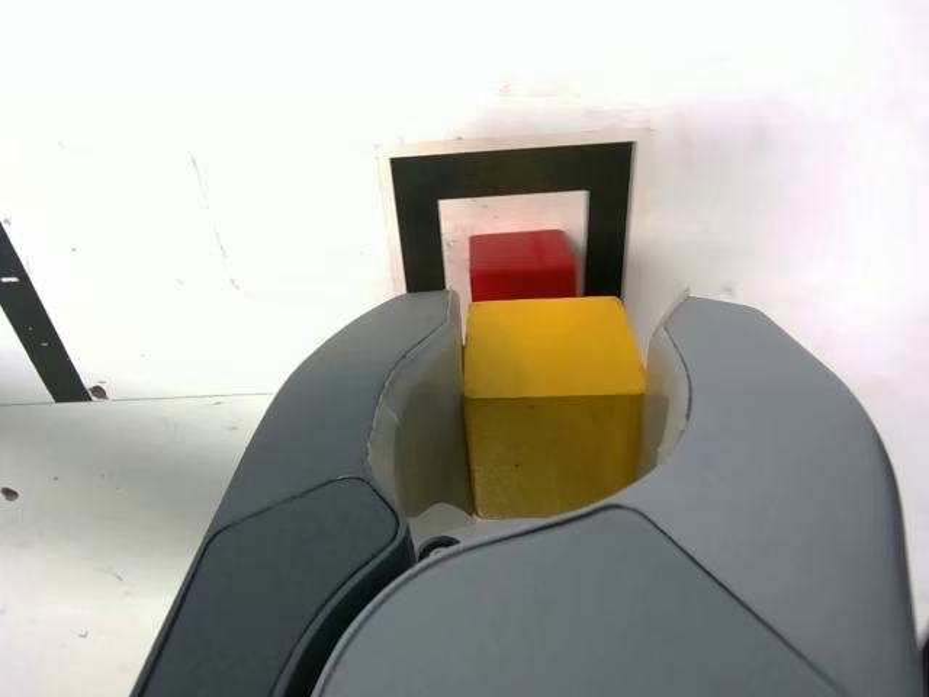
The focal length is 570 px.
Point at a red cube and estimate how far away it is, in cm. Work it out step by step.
Pixel: (523, 266)
Endpoints: (469, 267), (576, 262)
Size in the image = sqrt((576 - 469)^2 + (267 - 262)^2) = 107 px
Physical size ≈ 4.0 cm
Distance from the camera = focal length * physical size / size in the image = 570 * 4.0 / 107 = 21.3 cm
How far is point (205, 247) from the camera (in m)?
0.246
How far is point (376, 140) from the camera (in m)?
0.223
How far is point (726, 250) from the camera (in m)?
0.246
